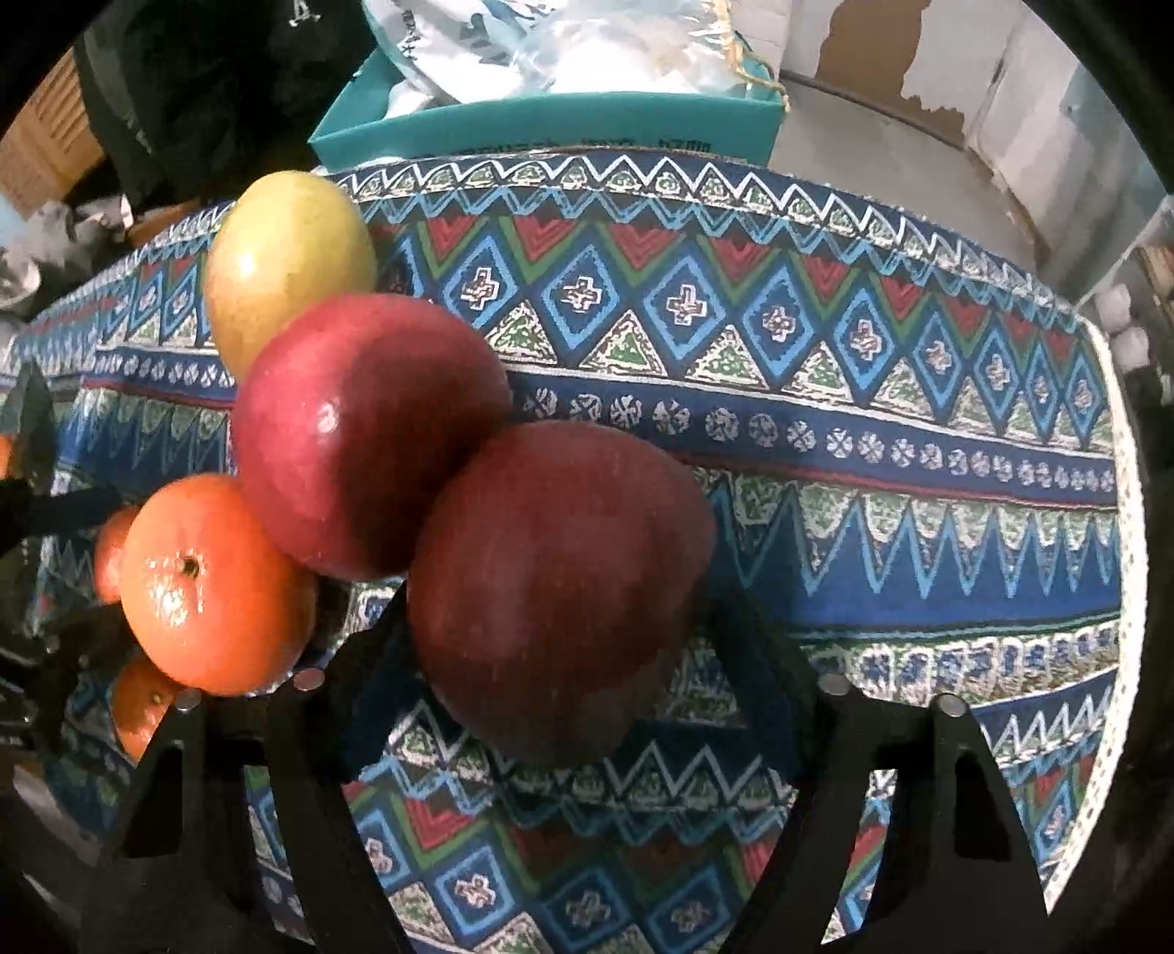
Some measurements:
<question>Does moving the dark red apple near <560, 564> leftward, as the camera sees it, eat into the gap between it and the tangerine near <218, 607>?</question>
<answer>Yes.</answer>
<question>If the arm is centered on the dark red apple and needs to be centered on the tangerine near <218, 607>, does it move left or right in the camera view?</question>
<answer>Left.</answer>
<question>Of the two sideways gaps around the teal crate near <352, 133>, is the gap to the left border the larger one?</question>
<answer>No.</answer>
